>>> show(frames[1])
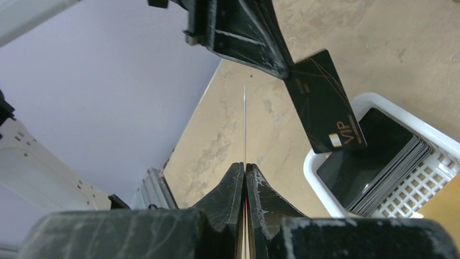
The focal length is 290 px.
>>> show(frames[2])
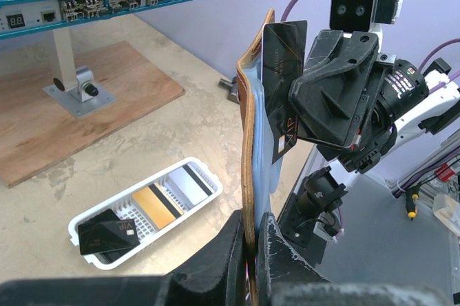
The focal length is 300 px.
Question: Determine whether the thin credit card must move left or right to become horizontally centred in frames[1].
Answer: Left.

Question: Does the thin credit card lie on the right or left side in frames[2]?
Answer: Left.

